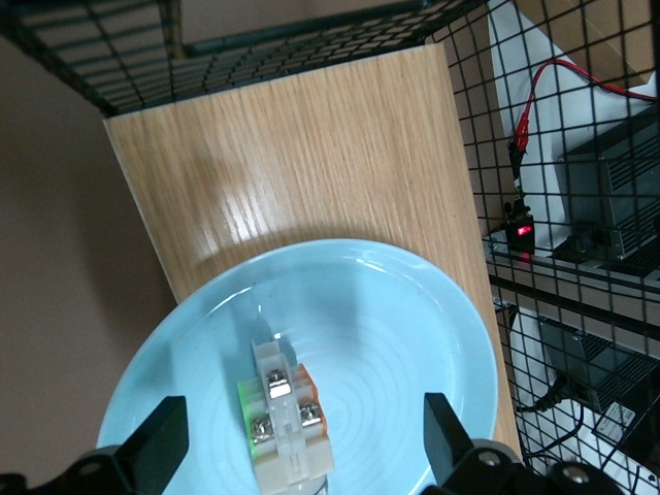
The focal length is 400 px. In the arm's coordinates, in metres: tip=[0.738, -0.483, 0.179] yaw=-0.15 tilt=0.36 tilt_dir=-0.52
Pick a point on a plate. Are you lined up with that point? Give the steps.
Plate: at (413, 329)
Spot straight below the gripper: (308, 403)
Gap right in the picture ≈ 0.063 m
Gap up in the picture ≈ 0.013 m
Picture right, in the arm's axes = (cos(yaw), sin(yaw)) = (cos(-0.15), sin(-0.15)) = (0.989, -0.149)
Picture up, in the arm's axes = (-sin(yaw), cos(yaw)) = (0.149, 0.989)
Move = gap right · picture right + gap up · picture up = 0.063 · (0.989, -0.149) + 0.013 · (0.149, 0.989) = (0.064, 0.003) m
New position = tip + move = (0.738, -0.483) + (0.064, 0.003) = (0.802, -0.480) m
Length of the move = √(0.064² + 0.003²) = 0.064 m
Lined up (within 0.02 m)? 0.064 ≥ 0.02, so no
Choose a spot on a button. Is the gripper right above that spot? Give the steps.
Button: at (284, 413)
Spot straight below the gripper: (308, 403)
Gap right in the picture ≈ -0.011 m
Gap up in the picture ≈ 0.001 m
Picture right, in the arm's axes = (cos(yaw), sin(yaw)) = (cos(-0.15), sin(-0.15)) = (0.989, -0.149)
Picture up, in the arm's axes = (-sin(yaw), cos(yaw)) = (0.149, 0.989)
Move = gap right · picture right + gap up · picture up = -0.011 · (0.989, -0.149) + 0.001 · (0.149, 0.989) = (-0.011, 0.003) m
New position = tip + move = (0.738, -0.483) + (-0.011, 0.003) = (0.727, -0.480) m
Length of the move = √((-0.011)² + 0.003²) = 0.011 m
Lined up (within 0.02 m)? 0.011 < 0.02, so yes
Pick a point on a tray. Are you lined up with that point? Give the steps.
Tray: at (392, 340)
Spot straight below the gripper: (308, 403)
Gap right in the picture ≈ 0.053 m
Gap up in the picture ≈ 0.007 m
Picture right, in the arm's axes = (cos(yaw), sin(yaw)) = (cos(-0.15), sin(-0.15)) = (0.989, -0.149)
Picture up, in the arm's axes = (-sin(yaw), cos(yaw)) = (0.149, 0.989)
Move = gap right · picture right + gap up · picture up = 0.053 · (0.989, -0.149) + 0.007 · (0.149, 0.989) = (0.053, -0.001) m
New position = tip + move = (0.738, -0.483) + (0.053, -0.001) = (0.791, -0.484) m
Length of the move = √(0.053² + (-0.001)²) = 0.053 m
Lined up (within 0.02 m)? 0.053 ≥ 0.02, so no
